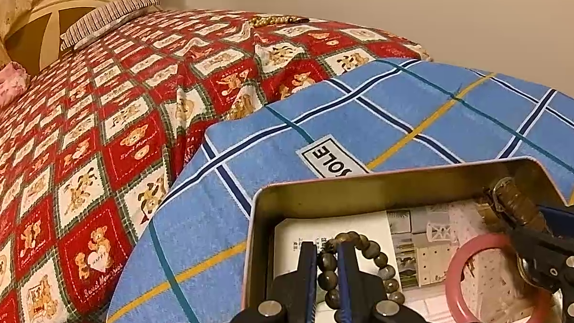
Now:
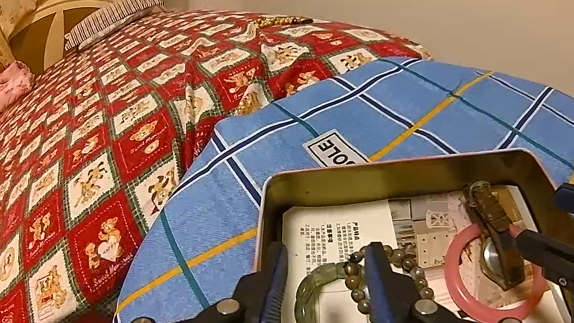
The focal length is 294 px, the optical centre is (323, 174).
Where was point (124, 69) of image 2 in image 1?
[117, 70]
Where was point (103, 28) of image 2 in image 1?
[99, 28]
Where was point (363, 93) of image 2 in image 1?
[360, 96]
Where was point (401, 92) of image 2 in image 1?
[400, 95]
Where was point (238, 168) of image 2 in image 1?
[228, 177]
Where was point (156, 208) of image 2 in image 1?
[146, 217]
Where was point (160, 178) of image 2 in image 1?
[150, 185]
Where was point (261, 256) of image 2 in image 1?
[251, 271]
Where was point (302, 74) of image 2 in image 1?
[297, 76]
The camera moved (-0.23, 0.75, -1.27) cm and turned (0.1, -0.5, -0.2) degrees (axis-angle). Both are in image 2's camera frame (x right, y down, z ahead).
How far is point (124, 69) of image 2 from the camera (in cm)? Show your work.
In image 1: (117, 70)
Lens distortion: too large to triangulate
Estimated depth ≈ 59.2 cm
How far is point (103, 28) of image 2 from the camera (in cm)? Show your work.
In image 1: (99, 28)
Lens distortion: too large to triangulate
Estimated depth ≈ 112.1 cm
